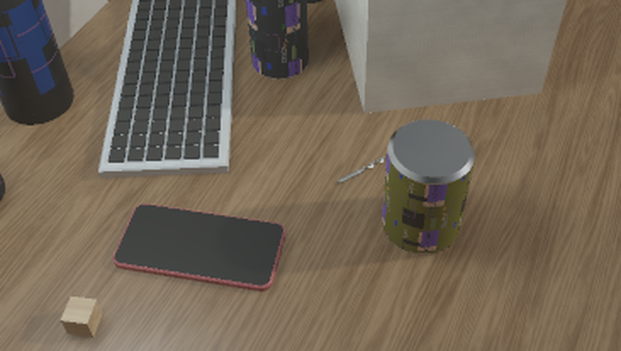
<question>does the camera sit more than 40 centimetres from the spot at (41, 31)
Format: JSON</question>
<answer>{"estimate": true}</answer>
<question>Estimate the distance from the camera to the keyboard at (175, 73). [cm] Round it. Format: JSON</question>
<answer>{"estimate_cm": 84}</answer>
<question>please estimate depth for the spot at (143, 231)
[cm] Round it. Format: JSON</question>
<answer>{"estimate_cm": 72}</answer>
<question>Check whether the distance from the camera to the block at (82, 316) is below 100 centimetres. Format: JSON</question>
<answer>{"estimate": true}</answer>
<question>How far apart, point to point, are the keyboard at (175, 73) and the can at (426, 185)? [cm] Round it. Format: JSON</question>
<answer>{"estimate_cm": 35}</answer>
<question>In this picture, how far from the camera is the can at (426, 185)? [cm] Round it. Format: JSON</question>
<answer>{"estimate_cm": 62}</answer>
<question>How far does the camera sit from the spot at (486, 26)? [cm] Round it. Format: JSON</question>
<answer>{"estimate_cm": 75}</answer>
